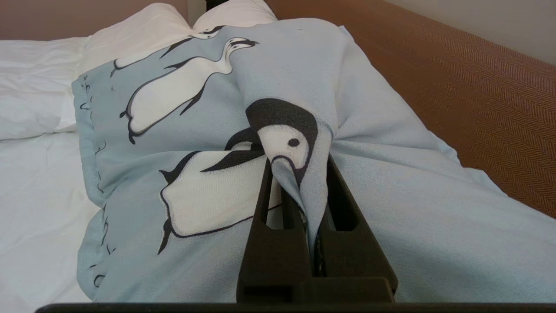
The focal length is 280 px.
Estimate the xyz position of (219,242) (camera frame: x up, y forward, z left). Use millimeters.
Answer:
(-34, 114, 24)

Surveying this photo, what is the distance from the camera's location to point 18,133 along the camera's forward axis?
85.9cm

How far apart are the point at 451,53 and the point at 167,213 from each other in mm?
506

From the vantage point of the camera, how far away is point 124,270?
129mm

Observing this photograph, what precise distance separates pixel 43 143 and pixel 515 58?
118.3cm

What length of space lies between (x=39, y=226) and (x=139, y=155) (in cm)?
66.8

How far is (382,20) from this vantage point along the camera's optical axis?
2.003 feet

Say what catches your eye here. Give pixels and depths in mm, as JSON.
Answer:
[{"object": "penguin pillow", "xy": [208, 130], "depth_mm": 156}]

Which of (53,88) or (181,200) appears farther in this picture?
(53,88)

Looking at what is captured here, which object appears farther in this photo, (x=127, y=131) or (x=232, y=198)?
(x=127, y=131)

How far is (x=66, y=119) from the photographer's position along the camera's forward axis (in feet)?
2.768

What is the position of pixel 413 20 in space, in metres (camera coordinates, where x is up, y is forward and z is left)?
(0.274, 0.545, -0.268)

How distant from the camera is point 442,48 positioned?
1.542ft

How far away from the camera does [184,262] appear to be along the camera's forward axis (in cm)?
11.5

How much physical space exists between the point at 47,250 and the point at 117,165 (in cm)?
59.1

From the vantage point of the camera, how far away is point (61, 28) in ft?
6.006

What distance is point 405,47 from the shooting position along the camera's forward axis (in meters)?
0.544

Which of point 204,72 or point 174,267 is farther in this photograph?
point 204,72
